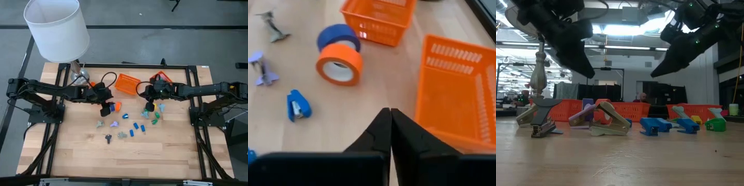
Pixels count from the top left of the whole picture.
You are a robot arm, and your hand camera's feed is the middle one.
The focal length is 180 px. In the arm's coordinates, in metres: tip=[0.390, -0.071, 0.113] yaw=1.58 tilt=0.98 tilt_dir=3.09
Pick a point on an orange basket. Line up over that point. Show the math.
Orange basket: pixel (467, 94)
Spot straight below the gripper: (374, 164)
Error right in the picture ≈ 0.144 m
Error up in the picture ≈ 0.105 m
Picture right, in the arm's axes = (cos(yaw), sin(yaw)) = (cos(1.58), sin(1.58)) = (-0.009, 1.000)
Picture up, in the arm's axes = (-sin(yaw), cos(yaw)) = (-1.000, -0.009)
Move = error right * picture right + error up * picture up = 0.144 * (-0.009, 1.000) + 0.105 * (-1.000, -0.009) = (-0.106, 0.143) m
Target = tip + move = (0.390, -0.071) + (-0.106, 0.143) = (0.284, 0.072) m
Distance to move = sqrt((-0.106)^2 + 0.143^2) = 0.178 m
Already lined up (within 0.02 m)? 0.178 >= 0.02, so no
